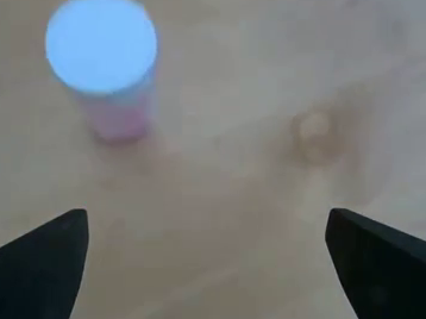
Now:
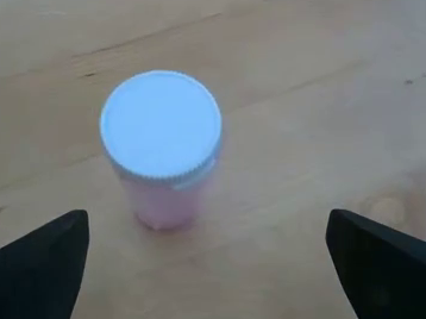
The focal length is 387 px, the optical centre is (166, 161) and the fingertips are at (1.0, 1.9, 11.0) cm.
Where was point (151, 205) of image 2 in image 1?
[98, 119]
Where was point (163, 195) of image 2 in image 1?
[108, 110]
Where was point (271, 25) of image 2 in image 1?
out of view
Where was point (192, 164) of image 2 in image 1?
[129, 81]
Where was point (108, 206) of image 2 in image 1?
[63, 118]
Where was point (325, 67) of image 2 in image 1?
out of view
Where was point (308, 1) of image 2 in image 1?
out of view
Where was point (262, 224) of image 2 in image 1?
[205, 137]
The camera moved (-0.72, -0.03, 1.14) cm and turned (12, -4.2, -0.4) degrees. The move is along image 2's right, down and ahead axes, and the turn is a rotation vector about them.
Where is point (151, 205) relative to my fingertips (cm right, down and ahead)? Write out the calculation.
Same point in image 1: (98, 119)
Lens distortion: small
Corrected for the turn = (98, 119) rotated by (-12, 4.2, 0.4) degrees = (127, 200)
Shift in x = 127 - 151 = -24 px
Pixels from centre = 127 - 166 = -39 px
Depth = (focal length * move right - pixels from centre * move ahead) / shift = (387 * (-0.72) - (-39) * 1.14) / (-24) = (-278.64 - (-44.46)) / (-24) = -234.18 / (-24) = 9.8 cm
Right of the camera = (x - centre x) * depth / focal length = (151 - 166) * 9.8 / 387 = -0.4 cm
Down from the camera = (y - centre y) * depth / focal length = (205 - 161) * 9.8 / 387 = 1.1 cm
From the fingertips = (right, down, depth) - fingertips = (-0.4, 1.1, 9.8) - (1.0, 1.9, 11.0) = (-1.4, -0.8, -1.2) cm
Between the fingers? maybe
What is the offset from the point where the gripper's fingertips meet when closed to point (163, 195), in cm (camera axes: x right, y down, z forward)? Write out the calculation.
Same point in image 1: (108, 110)
Lens distortion: small
Corrected for the turn = (108, 110) rotated by (-12, 4.2, 0.4) degrees = (137, 191)
Shift in x = 137 - 163 = -26 px
Pixels from centre = 137 - 166 = -29 px
Depth = (focal length * move right - pixels from centre * move ahead) / shift = (387 * (-0.72) - (-29) * 1.14) / (-26) = (-278.64 - (-33.06)) / (-26) = -245.58 / (-26) = 9.4 cm
Right of the camera = (x - centre x) * depth / focal length = (163 - 166) * 9.4 / 387 = -0.1 cm
Down from the camera = (y - centre y) * depth / focal length = (195 - 161) * 9.4 / 387 = 0.8 cm
From the fingertips = (right, down, depth) - fingertips = (-0.1, 0.8, 9.4) - (1.0, 1.9, 11.0) = (-1.1, -1.1, -1.6) cm
Between the fingers? maybe
